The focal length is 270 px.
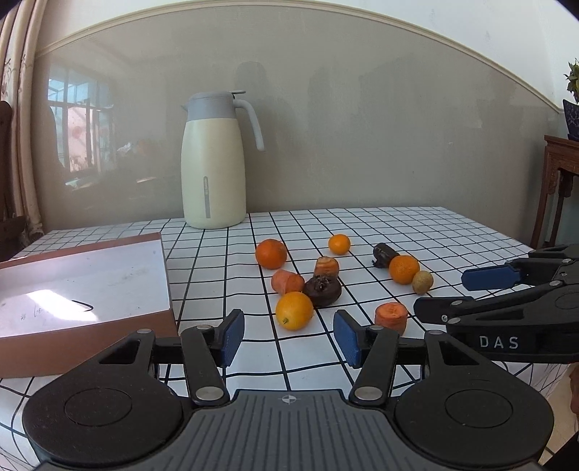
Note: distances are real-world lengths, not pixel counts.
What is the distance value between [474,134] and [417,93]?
0.264 metres

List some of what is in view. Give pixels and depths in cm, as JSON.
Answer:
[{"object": "box", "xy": [83, 286], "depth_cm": 28.4}, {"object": "checked counter", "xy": [416, 232], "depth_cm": 50.2}]

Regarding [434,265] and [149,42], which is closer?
[434,265]

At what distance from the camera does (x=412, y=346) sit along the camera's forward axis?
89 millimetres

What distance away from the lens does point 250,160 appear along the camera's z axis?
59.9 centimetres

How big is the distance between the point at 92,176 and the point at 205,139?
353 mm

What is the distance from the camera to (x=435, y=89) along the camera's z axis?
23.72 inches

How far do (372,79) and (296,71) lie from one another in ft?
0.658

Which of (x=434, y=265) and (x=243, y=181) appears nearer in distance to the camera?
(x=434, y=265)

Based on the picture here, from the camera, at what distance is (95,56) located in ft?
1.360

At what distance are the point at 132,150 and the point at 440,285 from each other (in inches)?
26.47

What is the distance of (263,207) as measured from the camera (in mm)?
645

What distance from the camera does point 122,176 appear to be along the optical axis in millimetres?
552

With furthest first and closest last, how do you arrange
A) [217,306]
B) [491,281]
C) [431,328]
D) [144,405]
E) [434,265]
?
[434,265] > [217,306] > [431,328] > [491,281] > [144,405]

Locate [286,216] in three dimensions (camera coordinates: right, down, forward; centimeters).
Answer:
(-0.6, -7.5, 58.9)

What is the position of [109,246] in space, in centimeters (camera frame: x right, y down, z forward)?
(-25.6, -0.5, 32.4)

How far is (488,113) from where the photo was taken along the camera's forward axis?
0.651 m

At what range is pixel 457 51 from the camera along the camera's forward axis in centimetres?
56.0
